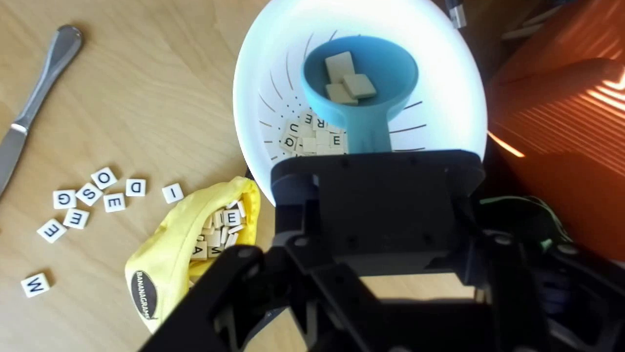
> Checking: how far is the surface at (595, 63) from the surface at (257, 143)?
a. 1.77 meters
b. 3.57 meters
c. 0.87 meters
c. 0.87 meters
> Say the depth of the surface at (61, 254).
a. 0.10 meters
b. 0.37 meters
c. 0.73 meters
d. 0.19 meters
b. 0.37 meters
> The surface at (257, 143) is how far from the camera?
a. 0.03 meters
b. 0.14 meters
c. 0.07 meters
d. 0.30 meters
d. 0.30 meters
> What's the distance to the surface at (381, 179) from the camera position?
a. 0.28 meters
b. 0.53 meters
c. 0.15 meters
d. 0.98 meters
c. 0.15 meters
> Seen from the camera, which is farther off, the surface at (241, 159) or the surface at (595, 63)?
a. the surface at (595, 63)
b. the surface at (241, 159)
a. the surface at (595, 63)
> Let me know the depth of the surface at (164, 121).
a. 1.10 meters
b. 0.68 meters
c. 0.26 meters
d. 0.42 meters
d. 0.42 meters
